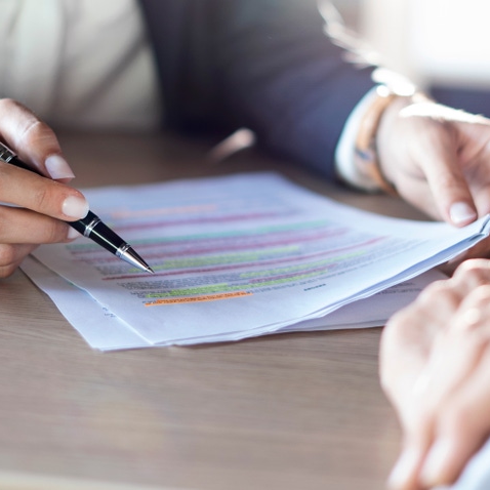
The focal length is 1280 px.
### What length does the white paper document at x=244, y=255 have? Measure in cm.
25.1

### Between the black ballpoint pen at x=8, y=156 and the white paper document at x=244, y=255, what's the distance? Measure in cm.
13.7

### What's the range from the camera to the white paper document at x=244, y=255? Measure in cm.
71.1

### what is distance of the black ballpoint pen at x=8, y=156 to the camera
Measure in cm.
67.6

